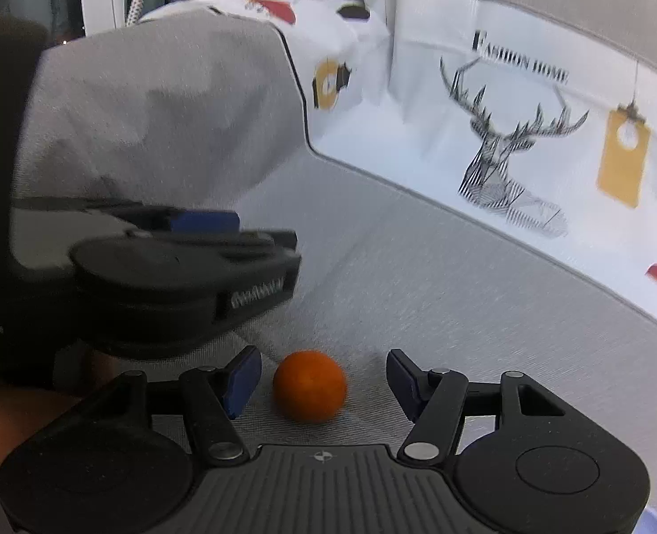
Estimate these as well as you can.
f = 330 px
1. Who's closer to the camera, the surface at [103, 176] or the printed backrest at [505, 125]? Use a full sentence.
Checking the surface at [103, 176] against the printed backrest at [505, 125], the one with less depth is the surface at [103, 176].
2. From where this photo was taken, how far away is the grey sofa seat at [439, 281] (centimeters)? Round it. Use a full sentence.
Measured from the camera, the grey sofa seat at [439, 281] is 23 cm away.
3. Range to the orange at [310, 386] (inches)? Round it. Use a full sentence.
From the lens, the orange at [310, 386] is about 6 in away.
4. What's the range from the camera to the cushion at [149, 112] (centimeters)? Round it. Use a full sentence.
The cushion at [149, 112] appears at a camera distance of 18 cm.
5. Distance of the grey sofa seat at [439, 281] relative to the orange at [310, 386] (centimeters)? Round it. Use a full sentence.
In the real scene, the orange at [310, 386] and the grey sofa seat at [439, 281] are separated by 13 cm, point to point.
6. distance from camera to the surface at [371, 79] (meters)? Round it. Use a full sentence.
From the lens, the surface at [371, 79] is about 0.38 m away.
